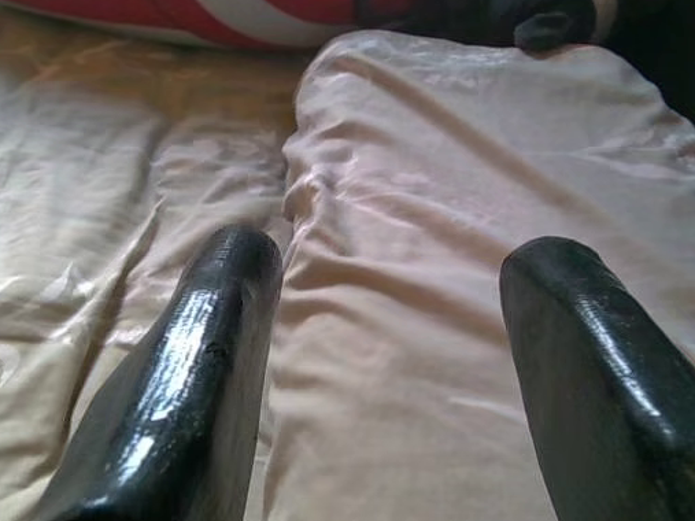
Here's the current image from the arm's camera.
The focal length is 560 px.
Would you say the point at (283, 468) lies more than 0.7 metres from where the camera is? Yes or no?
No
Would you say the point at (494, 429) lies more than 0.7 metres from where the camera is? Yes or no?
No
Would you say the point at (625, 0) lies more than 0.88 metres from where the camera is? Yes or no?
No
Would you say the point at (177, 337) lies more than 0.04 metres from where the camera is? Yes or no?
Yes
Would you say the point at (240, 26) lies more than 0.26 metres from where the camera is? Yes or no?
Yes
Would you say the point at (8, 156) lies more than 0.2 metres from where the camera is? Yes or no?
Yes
